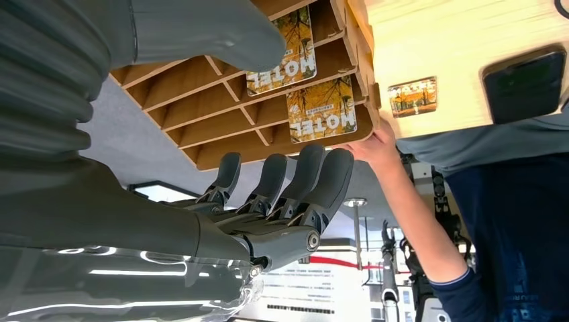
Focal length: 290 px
What depth does the camera see point (412, 204) at? Measure in cm. 55 cm
Please estimate how far point (402, 198) lies from point (496, 283). Measure in cm. 34 cm
what's the real distance point (478, 298) to point (412, 204)
Measure in cm. 27 cm
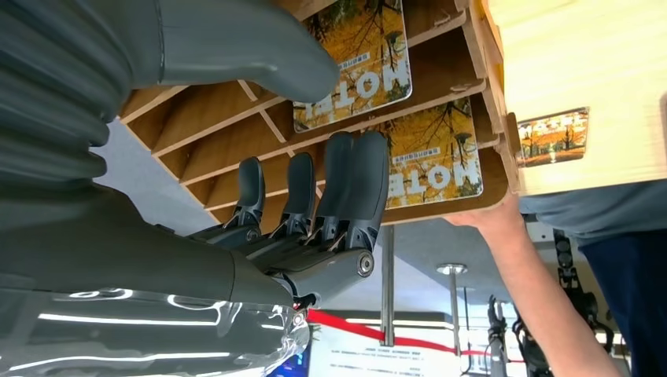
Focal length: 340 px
What depth does the camera see point (609, 291) at? Measure in cm. 68 cm
Please estimate how far point (357, 19) lies from point (617, 311). Measure in cm. 81 cm
what's the real distance point (609, 291) to point (300, 141)
Measure in cm. 80 cm
